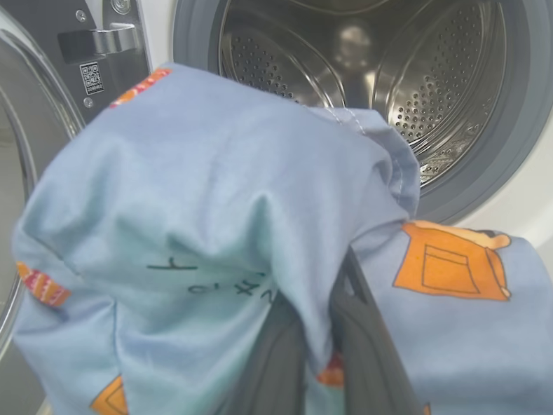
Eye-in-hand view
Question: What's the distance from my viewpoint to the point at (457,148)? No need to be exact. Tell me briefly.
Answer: Roughly 13 inches from the viewpoint.

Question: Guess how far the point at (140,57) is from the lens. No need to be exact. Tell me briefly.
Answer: Depth: 12 inches.

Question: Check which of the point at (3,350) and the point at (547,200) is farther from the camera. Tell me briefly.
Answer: The point at (547,200).

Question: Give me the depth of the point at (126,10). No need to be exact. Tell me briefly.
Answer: Roughly 11 inches.

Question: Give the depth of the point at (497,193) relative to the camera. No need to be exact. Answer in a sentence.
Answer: The camera is 13 inches from the point at (497,193).

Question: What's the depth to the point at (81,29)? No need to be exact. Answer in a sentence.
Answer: It's 10 inches away.

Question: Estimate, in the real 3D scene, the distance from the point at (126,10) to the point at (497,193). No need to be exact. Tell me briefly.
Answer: About 15 inches apart.

